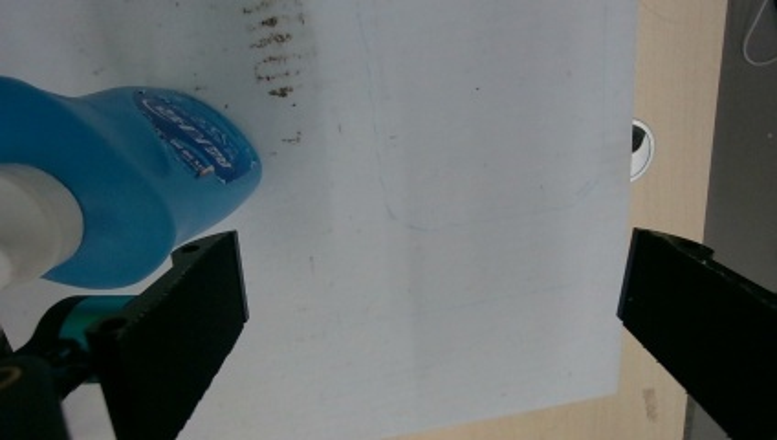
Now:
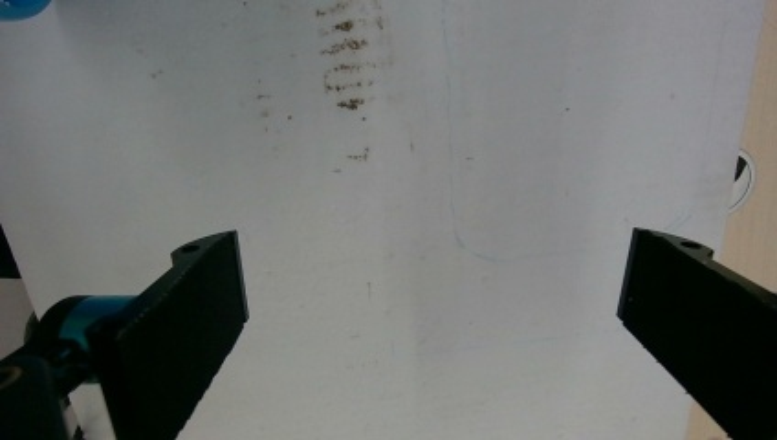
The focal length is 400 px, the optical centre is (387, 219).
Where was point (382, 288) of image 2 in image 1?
[323, 262]
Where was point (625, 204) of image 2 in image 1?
[539, 173]
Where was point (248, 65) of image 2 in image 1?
[184, 60]
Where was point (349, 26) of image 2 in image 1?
[273, 22]
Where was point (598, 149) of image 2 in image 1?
[508, 124]
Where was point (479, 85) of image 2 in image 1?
[396, 70]
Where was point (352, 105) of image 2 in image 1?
[282, 93]
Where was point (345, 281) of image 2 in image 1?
[289, 257]
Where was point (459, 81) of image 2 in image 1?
[377, 67]
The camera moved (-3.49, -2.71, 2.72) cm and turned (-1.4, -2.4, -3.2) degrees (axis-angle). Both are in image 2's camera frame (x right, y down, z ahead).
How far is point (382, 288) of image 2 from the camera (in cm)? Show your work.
In image 1: (323, 262)
Lens distortion: small
Without the rotation = (323, 262) rotated by (1.4, 2.4, 3.2) degrees = (338, 249)
Disparity in x = 338 - 382 = -44 px
Pixels from centre = 338 - 387 = -49 px
Depth = (focal length * move right - pixels from centre * move ahead) / disparity = (400 * (-3.49) - (-49) * 2.72) / (-44) = (-1396 - (-133.28)) / (-44) = -1262.72 / (-44) = 28.7 cm
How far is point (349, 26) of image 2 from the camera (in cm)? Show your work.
In image 1: (273, 22)
Lens distortion: small
Without the rotation = (273, 22) rotated by (1.4, 2.4, 3.2) degrees = (301, 6)
Disparity in x = 301 - 349 = -48 px
Pixels from centre = 301 - 387 = -86 px
Depth = (focal length * move right - pixels from centre * move ahead) / disparity = (400 * (-3.49) - (-86) * 2.72) / (-48) = (-1396 - (-233.92)) / (-48) = -1162.08 / (-48) = 24.2 cm
